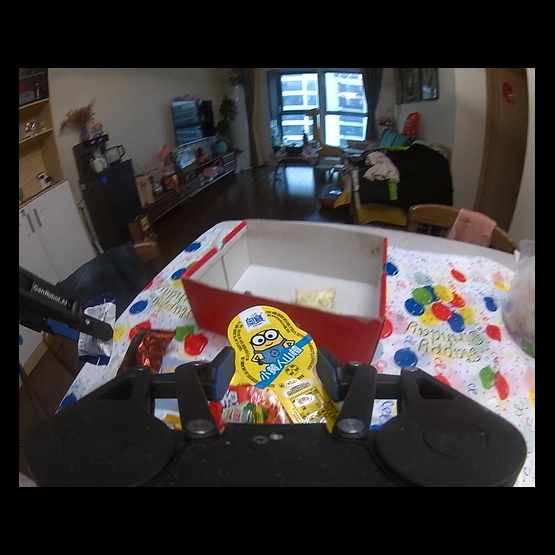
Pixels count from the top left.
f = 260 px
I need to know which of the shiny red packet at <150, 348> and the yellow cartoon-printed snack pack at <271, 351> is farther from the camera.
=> the shiny red packet
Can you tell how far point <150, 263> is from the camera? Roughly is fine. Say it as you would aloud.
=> seven feet
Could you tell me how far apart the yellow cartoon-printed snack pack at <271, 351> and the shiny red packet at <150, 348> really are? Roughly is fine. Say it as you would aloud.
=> one foot
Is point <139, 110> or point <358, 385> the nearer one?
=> point <358, 385>
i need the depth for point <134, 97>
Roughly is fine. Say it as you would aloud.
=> seven feet
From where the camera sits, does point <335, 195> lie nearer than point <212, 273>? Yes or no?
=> no
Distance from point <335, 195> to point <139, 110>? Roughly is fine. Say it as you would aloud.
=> eight feet
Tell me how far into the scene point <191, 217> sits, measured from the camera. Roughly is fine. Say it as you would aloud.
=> nine feet
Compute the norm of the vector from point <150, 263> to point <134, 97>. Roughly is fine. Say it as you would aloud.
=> seven feet
